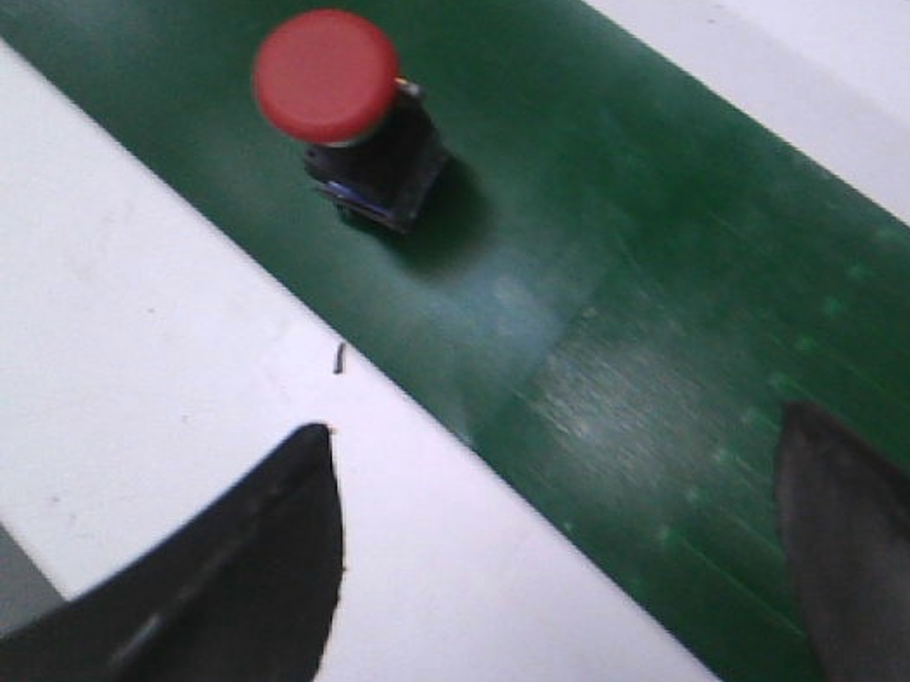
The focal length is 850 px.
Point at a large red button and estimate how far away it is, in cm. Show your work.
Pixel: (329, 66)
Edge pixels: (253, 76), (397, 76)
Apparent size = 397 − 253 = 144 px
True size ≈ 3.8 cm
Depth = focal length × true size ÷ apparent size = 850 × 3.8 ÷ 144 = 22.4 cm
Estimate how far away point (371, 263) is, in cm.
28.4
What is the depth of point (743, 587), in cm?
24.8
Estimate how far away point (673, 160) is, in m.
0.288
